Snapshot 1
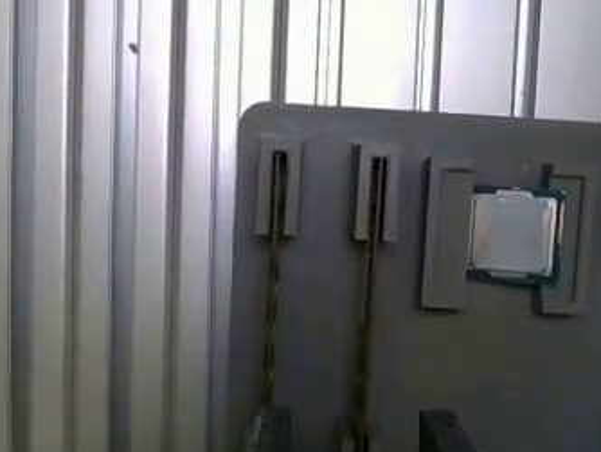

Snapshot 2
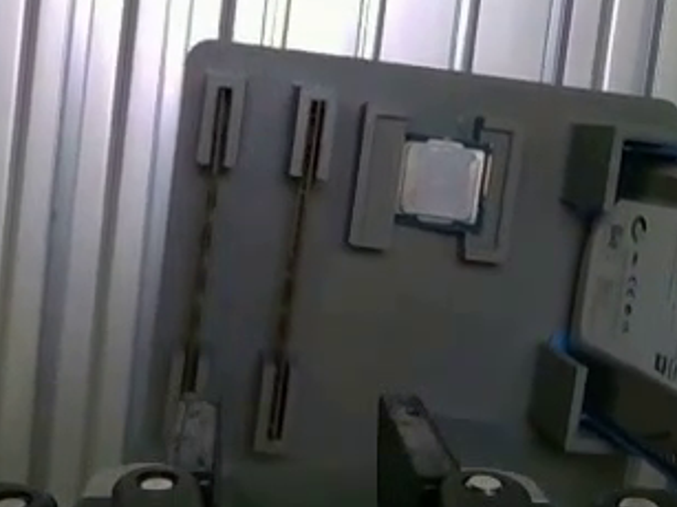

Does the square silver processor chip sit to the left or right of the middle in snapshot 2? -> right
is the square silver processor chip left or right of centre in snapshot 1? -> right
